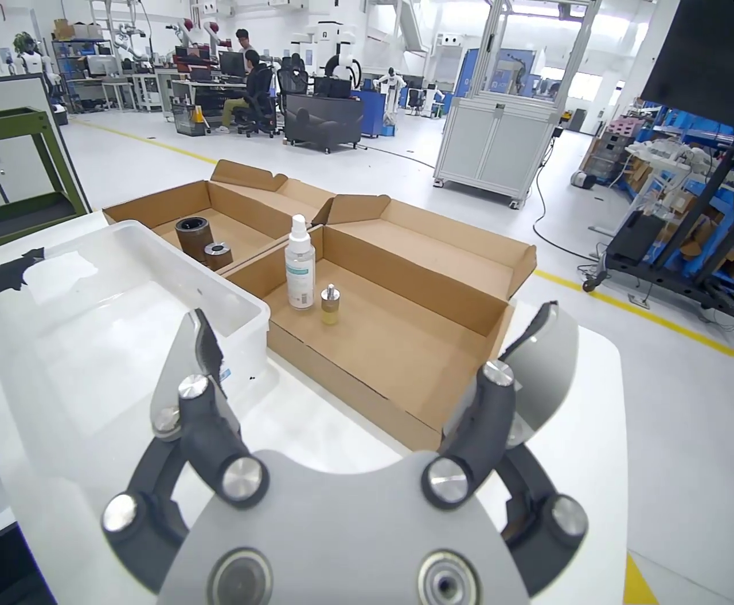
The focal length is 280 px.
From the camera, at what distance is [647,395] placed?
3.521ft

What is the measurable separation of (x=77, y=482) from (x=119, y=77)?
644.5 cm

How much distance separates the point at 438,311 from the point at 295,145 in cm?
387.7

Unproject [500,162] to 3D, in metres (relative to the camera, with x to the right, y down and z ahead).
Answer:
(1.283, -1.138, 2.416)

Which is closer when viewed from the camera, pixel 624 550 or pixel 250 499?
pixel 250 499

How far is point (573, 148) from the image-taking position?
4.717 meters

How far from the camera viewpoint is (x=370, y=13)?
4995 mm

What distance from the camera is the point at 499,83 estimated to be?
2.364 metres

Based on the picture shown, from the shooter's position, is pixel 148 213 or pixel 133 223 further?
pixel 148 213

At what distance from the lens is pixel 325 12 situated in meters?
4.835

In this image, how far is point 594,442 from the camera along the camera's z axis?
29.5cm

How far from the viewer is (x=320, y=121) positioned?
3.260 meters

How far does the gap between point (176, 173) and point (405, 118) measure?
5080 millimetres

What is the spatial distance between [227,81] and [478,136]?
3900mm

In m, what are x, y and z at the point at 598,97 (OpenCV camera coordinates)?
(3.994, -3.161, 4.132)

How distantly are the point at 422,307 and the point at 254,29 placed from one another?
23.552ft

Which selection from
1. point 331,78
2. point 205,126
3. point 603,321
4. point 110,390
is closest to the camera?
point 110,390

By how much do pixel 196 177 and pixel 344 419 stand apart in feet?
9.089

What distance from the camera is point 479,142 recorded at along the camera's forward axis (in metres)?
2.422

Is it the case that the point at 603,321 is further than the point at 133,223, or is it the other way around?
the point at 603,321

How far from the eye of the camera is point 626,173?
344.8cm

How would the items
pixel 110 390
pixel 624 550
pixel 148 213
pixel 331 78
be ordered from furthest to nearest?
pixel 331 78 > pixel 148 213 > pixel 110 390 > pixel 624 550

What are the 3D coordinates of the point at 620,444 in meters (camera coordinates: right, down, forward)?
(0.311, 0.185, 0.294)
